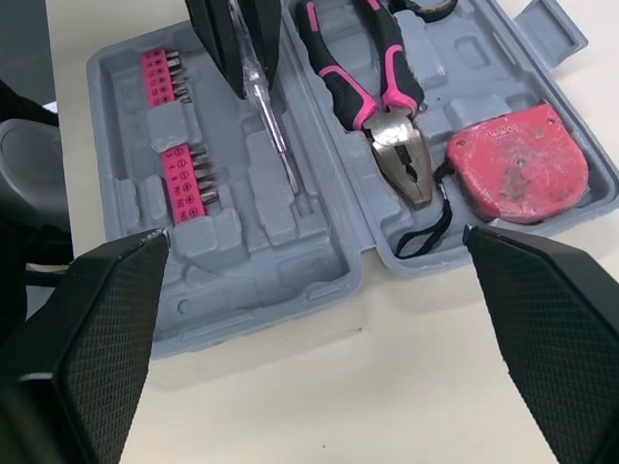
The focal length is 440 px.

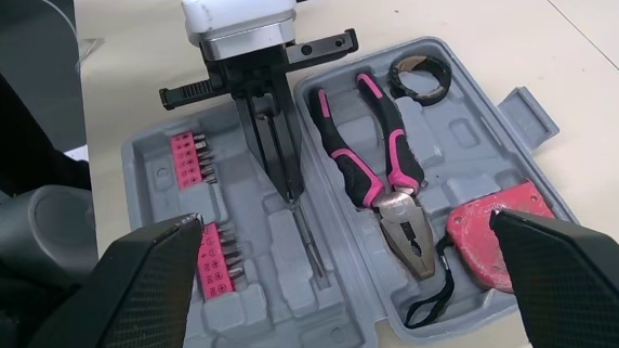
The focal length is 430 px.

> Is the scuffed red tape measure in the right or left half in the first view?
right
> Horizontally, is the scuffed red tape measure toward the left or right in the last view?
right
